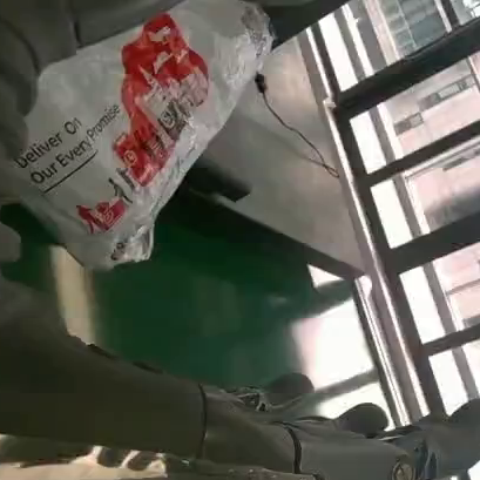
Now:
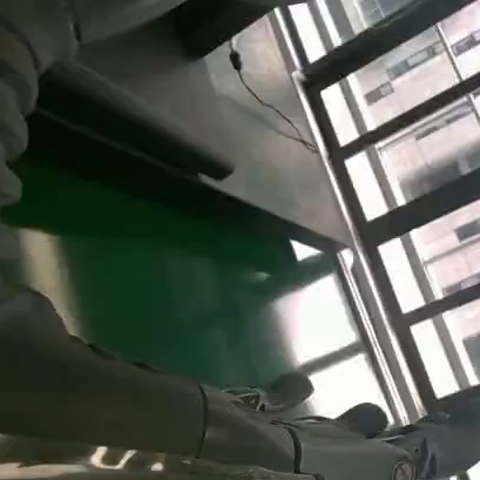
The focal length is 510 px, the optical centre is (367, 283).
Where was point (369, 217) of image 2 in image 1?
[392, 245]
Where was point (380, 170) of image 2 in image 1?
[406, 199]
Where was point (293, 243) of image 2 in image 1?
[311, 268]
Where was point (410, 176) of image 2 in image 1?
[436, 205]
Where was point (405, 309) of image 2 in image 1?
[424, 339]
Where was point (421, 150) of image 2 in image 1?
[449, 180]
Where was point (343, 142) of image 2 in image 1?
[370, 170]
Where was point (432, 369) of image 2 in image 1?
[449, 401]
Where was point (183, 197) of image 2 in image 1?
[200, 217]
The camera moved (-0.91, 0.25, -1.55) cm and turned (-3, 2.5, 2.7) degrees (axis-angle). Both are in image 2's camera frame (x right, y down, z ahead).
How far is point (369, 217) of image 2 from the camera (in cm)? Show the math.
Same point in image 1: (392, 245)
Lens distortion: small
With the camera's turn undone = (392, 245) rotated by (3, -2.5, -2.7) degrees = (367, 217)
Shift in x = 367 - 369 = -2 px, too small to triangulate
Estimated depth ~ 357.9 cm
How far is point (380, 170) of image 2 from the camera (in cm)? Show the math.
Same point in image 1: (406, 199)
Lens distortion: small
With the camera's turn undone = (406, 199) rotated by (3, -2.5, -2.7) degrees = (379, 170)
Shift in x = 379 - 380 = -1 px, too small to triangulate
Estimated depth ~ 360.7 cm
